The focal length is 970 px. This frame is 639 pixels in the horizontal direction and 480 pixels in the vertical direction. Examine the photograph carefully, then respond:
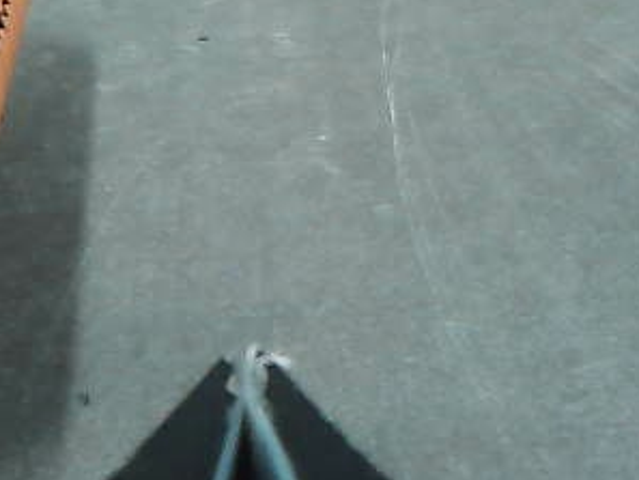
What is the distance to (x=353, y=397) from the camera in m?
0.292

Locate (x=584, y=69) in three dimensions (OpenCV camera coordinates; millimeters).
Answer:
(124, -80, 464)

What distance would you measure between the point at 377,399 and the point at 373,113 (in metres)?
0.172

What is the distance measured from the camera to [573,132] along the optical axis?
1.374ft

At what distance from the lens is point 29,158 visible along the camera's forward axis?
0.390 metres

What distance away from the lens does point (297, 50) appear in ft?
1.564

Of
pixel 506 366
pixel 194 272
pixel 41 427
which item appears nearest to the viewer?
pixel 41 427

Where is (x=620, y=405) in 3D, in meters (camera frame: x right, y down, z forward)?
(0.087, 0.048, 0.293)

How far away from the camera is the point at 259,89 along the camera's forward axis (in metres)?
0.445

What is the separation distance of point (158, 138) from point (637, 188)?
0.194m

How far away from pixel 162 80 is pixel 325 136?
0.295ft

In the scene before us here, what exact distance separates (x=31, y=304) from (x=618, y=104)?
0.271m

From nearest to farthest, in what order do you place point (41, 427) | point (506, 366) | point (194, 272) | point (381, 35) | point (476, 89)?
point (41, 427)
point (506, 366)
point (194, 272)
point (476, 89)
point (381, 35)

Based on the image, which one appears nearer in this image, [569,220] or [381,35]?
[569,220]

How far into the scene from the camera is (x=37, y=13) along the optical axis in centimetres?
50.7

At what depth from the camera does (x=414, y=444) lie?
27.8 centimetres

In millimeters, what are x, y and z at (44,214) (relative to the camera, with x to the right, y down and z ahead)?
(-104, -10, 360)

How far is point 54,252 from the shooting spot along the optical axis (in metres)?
0.342

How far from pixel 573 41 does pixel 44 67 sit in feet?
0.857

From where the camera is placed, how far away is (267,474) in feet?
0.340

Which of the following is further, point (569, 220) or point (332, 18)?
point (332, 18)

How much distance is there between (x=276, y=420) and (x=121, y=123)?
12.83 inches
